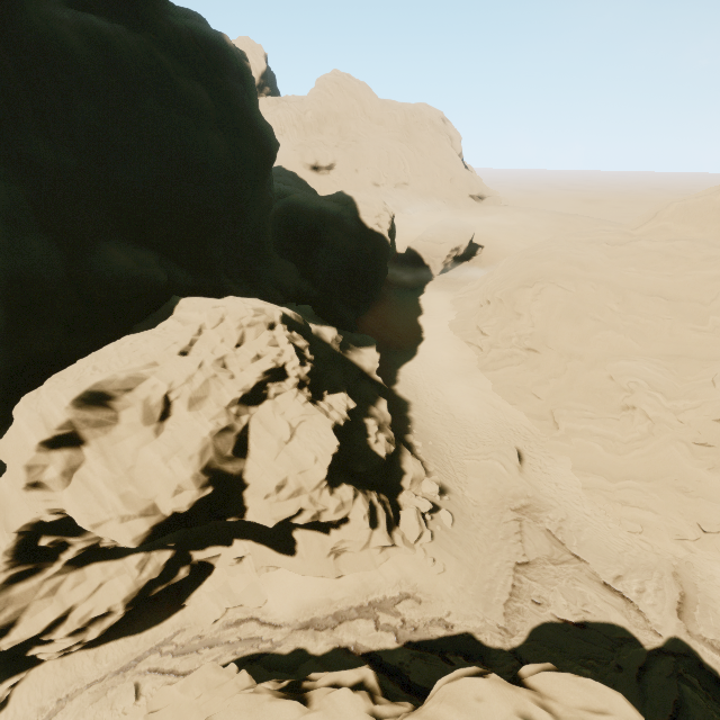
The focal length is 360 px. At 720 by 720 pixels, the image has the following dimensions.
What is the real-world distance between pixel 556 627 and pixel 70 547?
19958 millimetres

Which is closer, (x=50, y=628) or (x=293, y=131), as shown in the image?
(x=50, y=628)

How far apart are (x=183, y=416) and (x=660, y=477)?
24369 mm

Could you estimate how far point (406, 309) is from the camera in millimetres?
42375

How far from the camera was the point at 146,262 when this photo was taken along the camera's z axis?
2184cm

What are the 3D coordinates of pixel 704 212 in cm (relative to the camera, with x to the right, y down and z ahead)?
(2383, -1022, 2488)

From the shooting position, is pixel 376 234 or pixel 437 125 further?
pixel 437 125

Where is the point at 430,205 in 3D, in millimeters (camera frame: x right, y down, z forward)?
(13782, -30320, 70562)

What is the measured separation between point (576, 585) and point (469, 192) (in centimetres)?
7088

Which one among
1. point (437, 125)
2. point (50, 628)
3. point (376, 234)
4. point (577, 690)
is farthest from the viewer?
point (437, 125)

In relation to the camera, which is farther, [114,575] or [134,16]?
[134,16]

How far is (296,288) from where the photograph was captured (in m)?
35.0

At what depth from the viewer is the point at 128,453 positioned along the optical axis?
463 inches

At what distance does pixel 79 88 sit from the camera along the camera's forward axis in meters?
21.5

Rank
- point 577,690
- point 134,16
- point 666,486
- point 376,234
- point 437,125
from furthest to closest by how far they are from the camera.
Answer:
point 437,125 → point 376,234 → point 134,16 → point 666,486 → point 577,690

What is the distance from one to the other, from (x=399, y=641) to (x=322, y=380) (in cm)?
1234

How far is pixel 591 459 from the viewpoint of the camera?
22531 mm

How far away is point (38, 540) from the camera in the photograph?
1262cm

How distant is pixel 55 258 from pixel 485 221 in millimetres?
61547

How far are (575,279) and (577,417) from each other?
9892 millimetres

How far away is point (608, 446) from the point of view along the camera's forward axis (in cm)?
2253

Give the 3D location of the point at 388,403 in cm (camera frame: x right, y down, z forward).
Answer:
(218, 329, 2738)

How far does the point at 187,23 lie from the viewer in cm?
2639
